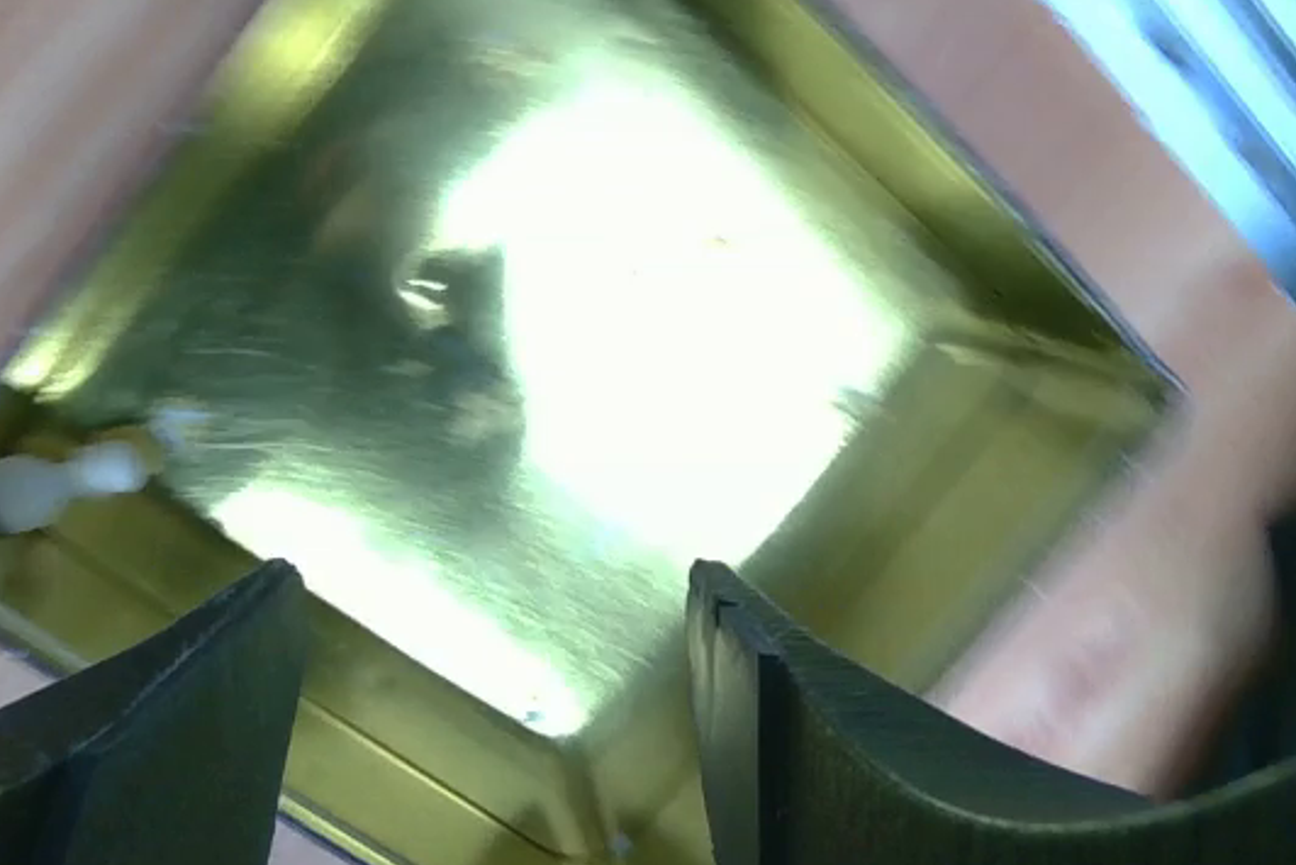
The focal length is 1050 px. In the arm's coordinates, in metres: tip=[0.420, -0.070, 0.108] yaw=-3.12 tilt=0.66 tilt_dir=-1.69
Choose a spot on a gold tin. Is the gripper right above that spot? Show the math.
Gold tin: pixel (571, 305)
Going straight down, the gripper lands at: (467, 453)
Error right in the picture ≈ 0.023 m
Error up in the picture ≈ 0.033 m
Picture right, in the arm's axes = (cos(yaw), sin(yaw)) = (cos(-3.12), sin(-3.12)) = (-1.000, -0.022)
Picture up, in the arm's axes = (-sin(yaw), cos(yaw)) = (0.022, -1.000)
Move = error right × picture right + error up × picture up = 0.023 × (-1.000, -0.022) + 0.033 × (0.022, -1.000) = (-0.022, -0.034) m
Goal = tip + move = (0.420, -0.070) + (-0.022, -0.034) = (0.398, -0.104) m
Length of the move = √((-0.022)² + (-0.034)²) = 0.040 m
Lined up (within 0.02 m)? 0.040 ≥ 0.02, so no
